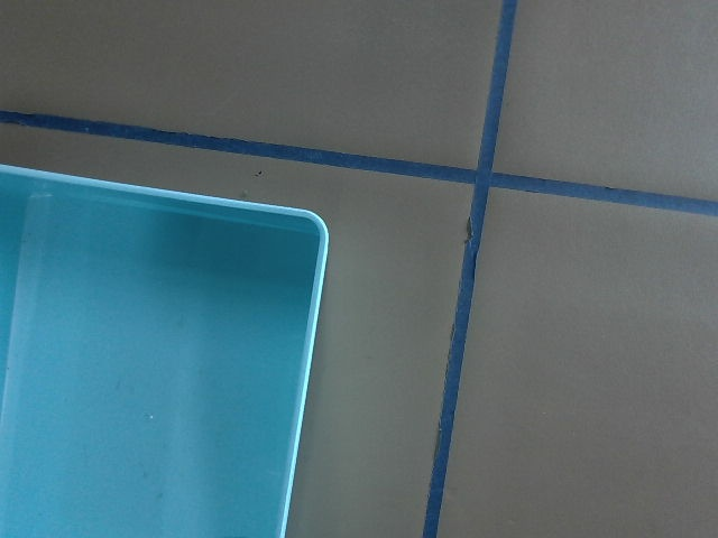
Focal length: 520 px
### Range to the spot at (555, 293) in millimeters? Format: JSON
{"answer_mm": 375}

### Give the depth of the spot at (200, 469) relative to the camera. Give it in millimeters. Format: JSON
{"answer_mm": 386}

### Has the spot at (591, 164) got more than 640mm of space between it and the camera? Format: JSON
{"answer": false}

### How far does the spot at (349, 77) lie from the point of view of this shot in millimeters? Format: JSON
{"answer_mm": 375}

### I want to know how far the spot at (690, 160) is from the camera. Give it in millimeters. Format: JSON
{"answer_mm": 369}

